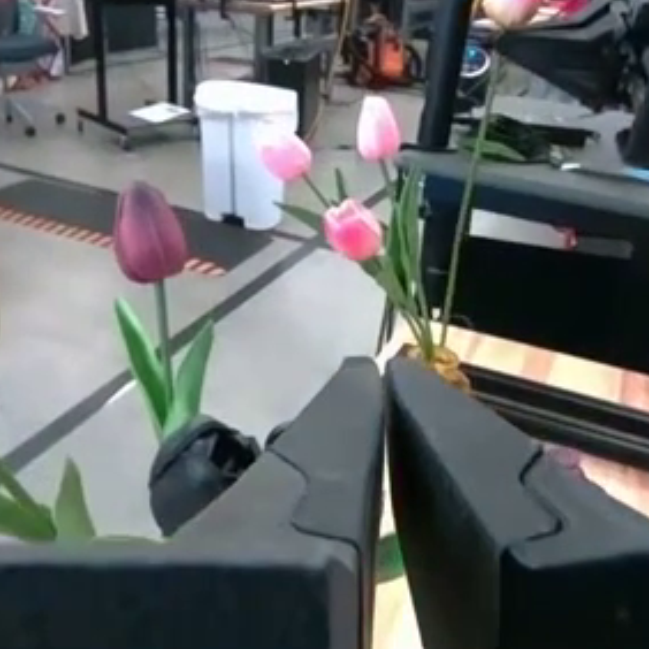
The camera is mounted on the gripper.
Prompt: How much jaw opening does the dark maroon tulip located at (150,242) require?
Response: About 0.1 ft

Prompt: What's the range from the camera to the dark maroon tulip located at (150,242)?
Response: About 1.1 ft

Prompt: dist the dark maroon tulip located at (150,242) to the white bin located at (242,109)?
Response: About 9.8 ft

